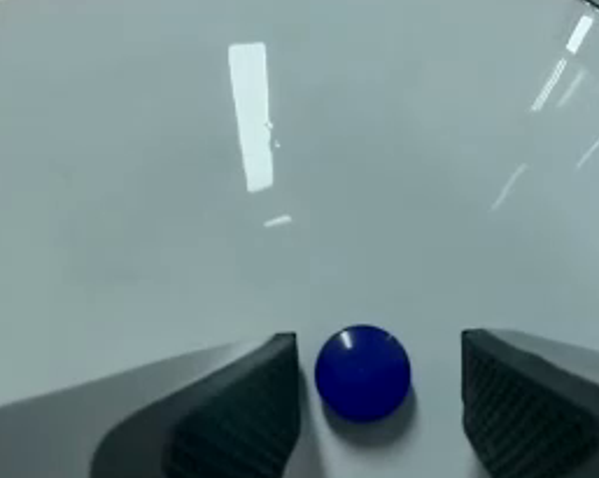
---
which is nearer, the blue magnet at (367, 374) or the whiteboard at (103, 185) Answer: the blue magnet
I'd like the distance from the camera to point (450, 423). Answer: 103 mm
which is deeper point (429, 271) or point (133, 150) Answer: point (133, 150)
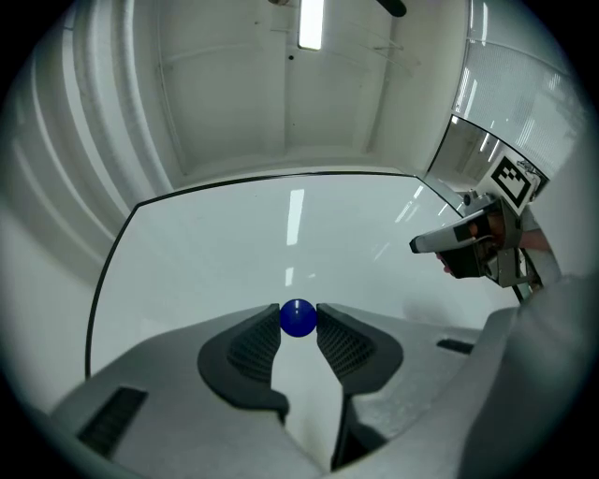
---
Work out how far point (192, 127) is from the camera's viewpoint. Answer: 1128 mm
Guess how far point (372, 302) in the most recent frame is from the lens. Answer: 189 mm
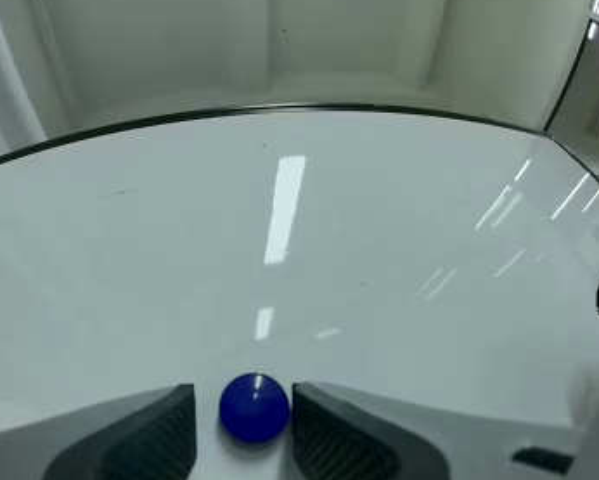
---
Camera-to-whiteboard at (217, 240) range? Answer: 167 mm
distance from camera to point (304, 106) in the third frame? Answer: 345 mm
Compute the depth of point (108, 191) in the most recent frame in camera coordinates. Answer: 187 mm
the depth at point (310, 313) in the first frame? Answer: 125 mm
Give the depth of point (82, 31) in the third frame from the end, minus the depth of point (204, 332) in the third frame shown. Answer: 112 mm
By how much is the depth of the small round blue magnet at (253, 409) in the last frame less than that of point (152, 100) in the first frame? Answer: 99 mm
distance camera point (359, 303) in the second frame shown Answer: 189 mm
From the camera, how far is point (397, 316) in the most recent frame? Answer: 149 mm
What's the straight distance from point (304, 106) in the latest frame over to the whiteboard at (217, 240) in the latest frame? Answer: 263 mm
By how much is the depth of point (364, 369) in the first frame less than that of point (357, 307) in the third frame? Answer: 49 mm
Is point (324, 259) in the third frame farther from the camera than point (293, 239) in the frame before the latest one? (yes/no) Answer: no
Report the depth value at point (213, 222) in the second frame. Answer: 278 mm
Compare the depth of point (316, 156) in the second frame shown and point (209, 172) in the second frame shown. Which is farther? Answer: point (316, 156) in the second frame shown
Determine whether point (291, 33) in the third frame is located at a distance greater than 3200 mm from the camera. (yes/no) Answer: no
